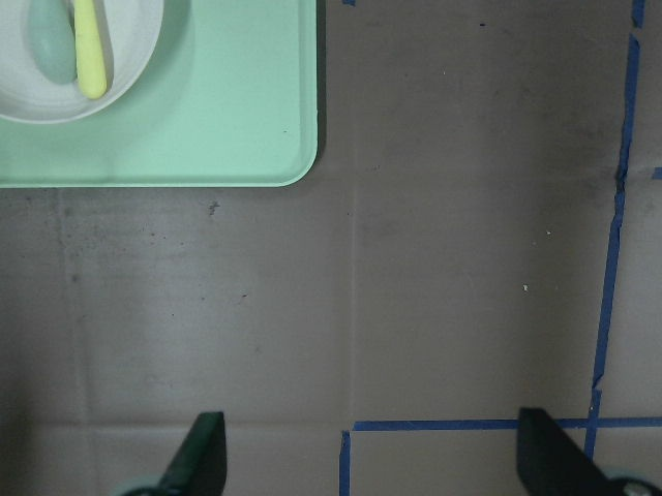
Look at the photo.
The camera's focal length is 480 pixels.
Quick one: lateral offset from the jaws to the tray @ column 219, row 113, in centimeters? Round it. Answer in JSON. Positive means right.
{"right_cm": -11}

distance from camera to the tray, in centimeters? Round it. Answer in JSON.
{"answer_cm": 40}

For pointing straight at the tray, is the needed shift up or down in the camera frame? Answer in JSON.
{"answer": "up"}

